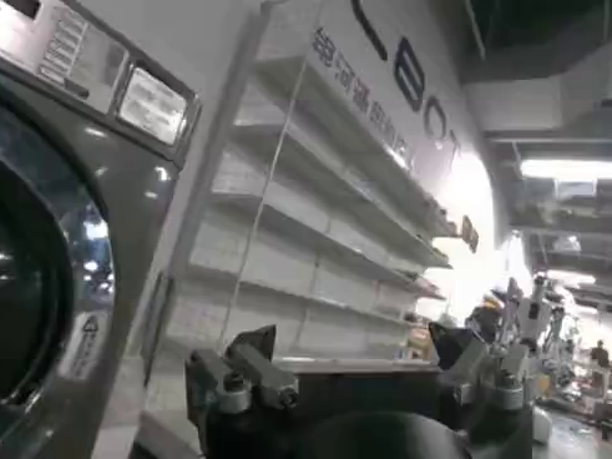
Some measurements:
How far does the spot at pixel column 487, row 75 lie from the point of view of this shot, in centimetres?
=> ~446.5 centimetres.
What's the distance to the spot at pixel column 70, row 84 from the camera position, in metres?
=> ~0.555 metres.
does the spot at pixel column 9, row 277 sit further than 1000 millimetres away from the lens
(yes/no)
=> No.
